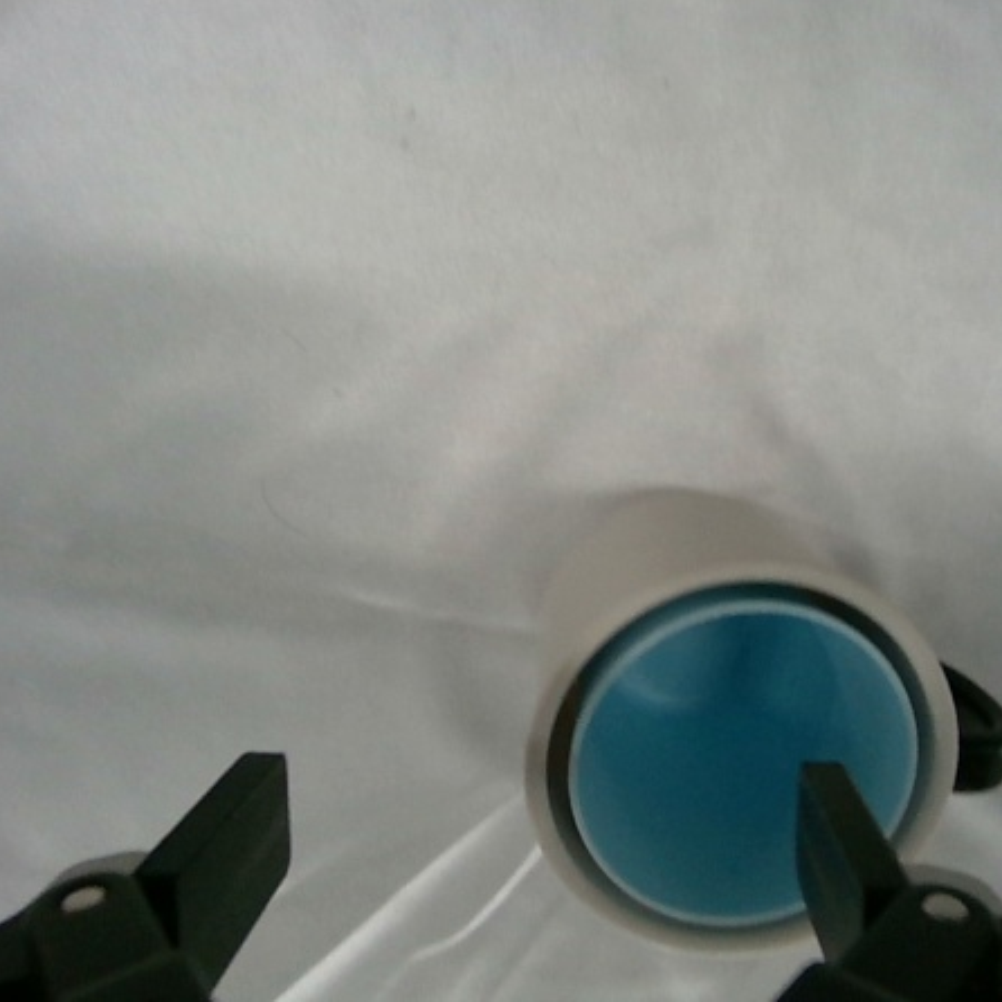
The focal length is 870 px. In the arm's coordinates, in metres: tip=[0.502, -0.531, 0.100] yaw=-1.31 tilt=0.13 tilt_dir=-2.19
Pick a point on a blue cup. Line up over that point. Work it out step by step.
Blue cup: pixel (747, 760)
Where the gripper would land: (543, 752)
Gap right in the picture ≈ 0.055 m
Gap up in the picture ≈ -0.031 m
Picture right, in the arm's axes = (cos(yaw), sin(yaw)) = (cos(-1.31), sin(-1.31)) = (0.258, -0.966)
Picture up, in the arm's axes = (-sin(yaw), cos(yaw)) = (0.966, 0.258)
Move = gap right · picture right + gap up · picture up = 0.055 · (0.258, -0.966) + (-0.031) · (0.966, 0.258) = (-0.016, -0.061) m
Target = tip + move = (0.502, -0.531) + (-0.016, -0.061) = (0.486, -0.592) m
Length of the move = √((-0.016)² + (-0.061)²) = 0.063 m
Already lined up (within 0.02 m)? 0.063 ≥ 0.02, so no
